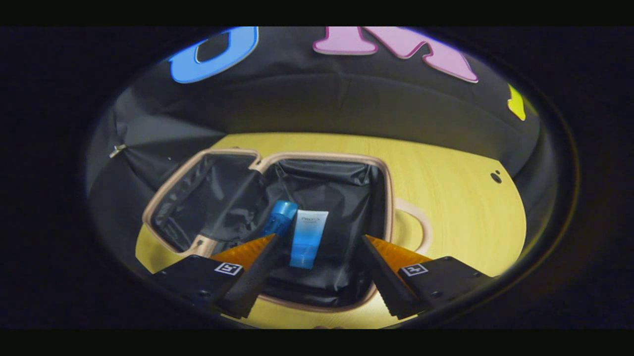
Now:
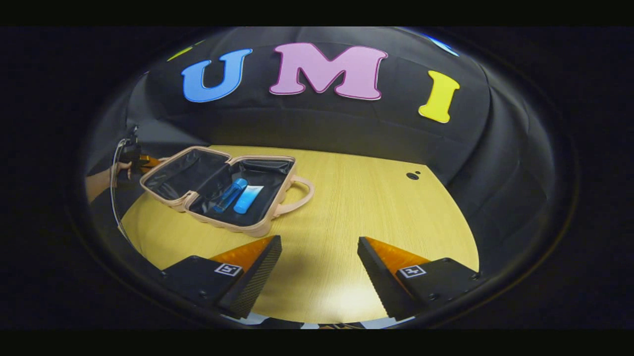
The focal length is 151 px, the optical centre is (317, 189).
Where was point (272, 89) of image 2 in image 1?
[318, 46]
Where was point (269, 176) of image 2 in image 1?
[332, 188]
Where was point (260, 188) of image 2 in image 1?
[324, 216]
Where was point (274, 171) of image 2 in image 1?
[341, 181]
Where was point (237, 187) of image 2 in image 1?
[281, 220]
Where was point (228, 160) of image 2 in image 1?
[255, 162]
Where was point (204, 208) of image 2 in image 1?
hidden
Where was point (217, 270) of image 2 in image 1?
on the gripper
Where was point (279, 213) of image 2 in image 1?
hidden
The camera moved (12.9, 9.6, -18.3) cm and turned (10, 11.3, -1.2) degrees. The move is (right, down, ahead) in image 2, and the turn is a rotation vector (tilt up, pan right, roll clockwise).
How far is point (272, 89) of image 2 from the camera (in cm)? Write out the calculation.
Match in image 1: (318, 46)
Lens distortion: too large to triangulate
Estimated depth ≈ 36.8 cm
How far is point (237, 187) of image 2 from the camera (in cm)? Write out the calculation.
Match in image 1: (281, 220)
Lens distortion: too large to triangulate
Estimated depth ≈ 39.1 cm
